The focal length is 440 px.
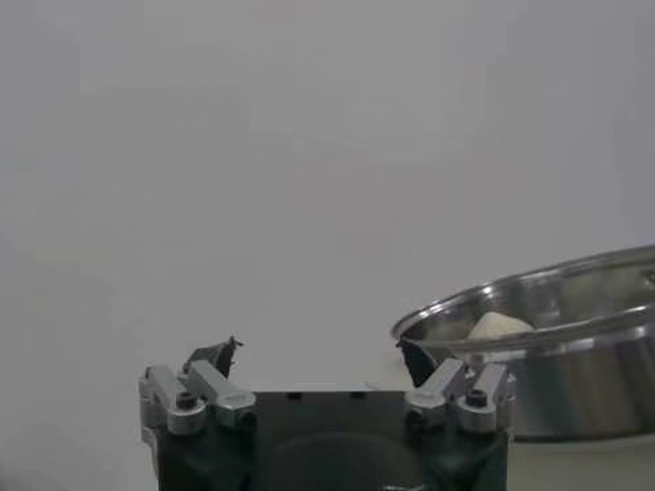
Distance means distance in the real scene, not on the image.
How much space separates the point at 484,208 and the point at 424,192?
97mm

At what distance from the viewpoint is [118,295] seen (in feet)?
2.05

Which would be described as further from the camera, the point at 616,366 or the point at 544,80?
the point at 544,80

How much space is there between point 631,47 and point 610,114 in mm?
112

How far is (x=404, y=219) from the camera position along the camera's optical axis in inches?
26.73

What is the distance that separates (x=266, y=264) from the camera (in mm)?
653

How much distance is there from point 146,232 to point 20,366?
26.8cm

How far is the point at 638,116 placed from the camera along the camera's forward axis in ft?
2.38

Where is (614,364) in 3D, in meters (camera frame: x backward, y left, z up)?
(-0.280, -0.175, -0.073)

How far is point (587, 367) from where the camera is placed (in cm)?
28.4

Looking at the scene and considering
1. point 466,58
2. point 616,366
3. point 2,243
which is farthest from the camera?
point 466,58

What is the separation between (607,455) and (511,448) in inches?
2.16

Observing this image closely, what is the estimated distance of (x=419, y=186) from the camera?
2.239ft

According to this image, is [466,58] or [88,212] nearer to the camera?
[88,212]

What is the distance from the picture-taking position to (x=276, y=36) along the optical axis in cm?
65.8

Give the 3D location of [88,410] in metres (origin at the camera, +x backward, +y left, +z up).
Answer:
(-0.619, 0.353, -0.243)

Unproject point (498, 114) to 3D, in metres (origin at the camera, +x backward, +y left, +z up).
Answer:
(-0.698, -0.263, 0.203)

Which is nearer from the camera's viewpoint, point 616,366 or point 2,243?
point 616,366

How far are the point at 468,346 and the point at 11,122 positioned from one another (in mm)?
679

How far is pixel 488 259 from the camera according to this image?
69.3 centimetres

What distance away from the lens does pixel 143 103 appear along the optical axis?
631mm

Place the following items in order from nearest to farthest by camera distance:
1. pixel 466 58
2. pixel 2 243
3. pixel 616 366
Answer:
pixel 616 366, pixel 2 243, pixel 466 58

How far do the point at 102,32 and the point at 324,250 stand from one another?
0.46m
